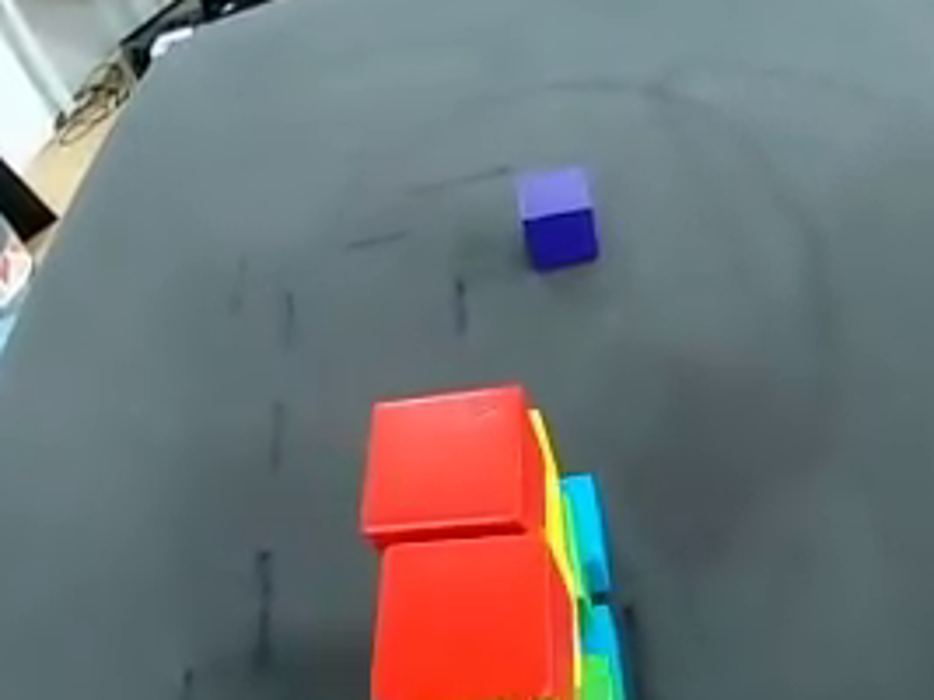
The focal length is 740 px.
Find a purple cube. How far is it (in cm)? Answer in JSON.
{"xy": [557, 197], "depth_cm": 30.4}
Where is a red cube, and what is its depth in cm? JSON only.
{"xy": [456, 470], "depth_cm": 13.5}
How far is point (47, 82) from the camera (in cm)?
215.7
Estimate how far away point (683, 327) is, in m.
0.293
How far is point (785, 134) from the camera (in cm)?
35.1
